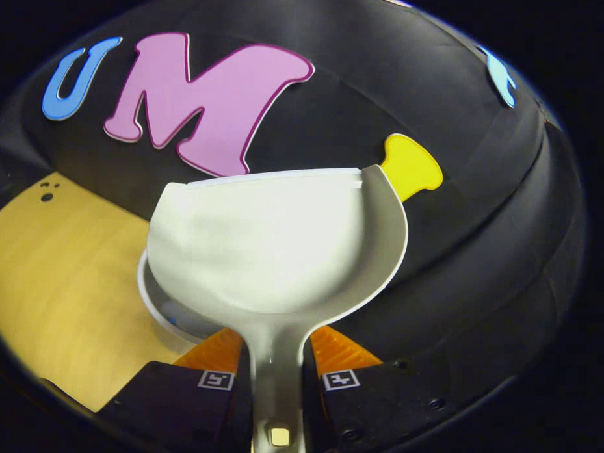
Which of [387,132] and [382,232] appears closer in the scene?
[382,232]

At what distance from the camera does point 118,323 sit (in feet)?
0.833

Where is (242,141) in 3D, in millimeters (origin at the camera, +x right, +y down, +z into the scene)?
(-89, -152, 290)

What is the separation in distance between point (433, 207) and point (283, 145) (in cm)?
32.2

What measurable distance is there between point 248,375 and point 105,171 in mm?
520

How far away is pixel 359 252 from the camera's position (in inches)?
5.86

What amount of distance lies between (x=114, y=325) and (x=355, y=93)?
64.6 cm

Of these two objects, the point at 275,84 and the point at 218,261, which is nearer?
the point at 218,261

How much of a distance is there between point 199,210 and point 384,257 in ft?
0.490

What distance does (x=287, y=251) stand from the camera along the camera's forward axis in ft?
0.487

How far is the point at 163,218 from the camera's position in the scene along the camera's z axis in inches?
5.42

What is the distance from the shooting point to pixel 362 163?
317 millimetres

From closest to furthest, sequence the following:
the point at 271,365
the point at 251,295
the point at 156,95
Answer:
the point at 271,365, the point at 251,295, the point at 156,95

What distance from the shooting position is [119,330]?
0.807 ft

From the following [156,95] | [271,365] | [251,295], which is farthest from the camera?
[156,95]

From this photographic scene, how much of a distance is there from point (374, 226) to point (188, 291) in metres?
0.145

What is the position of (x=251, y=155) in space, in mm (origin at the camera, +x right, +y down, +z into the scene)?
(-77, -129, 307)

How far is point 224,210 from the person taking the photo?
157 mm

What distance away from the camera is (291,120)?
0.267 metres

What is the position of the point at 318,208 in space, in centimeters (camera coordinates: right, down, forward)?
(1.3, -1.5, 15.9)

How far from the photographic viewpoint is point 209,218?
0.510 ft

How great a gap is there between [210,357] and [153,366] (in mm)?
29

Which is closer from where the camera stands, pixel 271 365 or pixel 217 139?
pixel 271 365
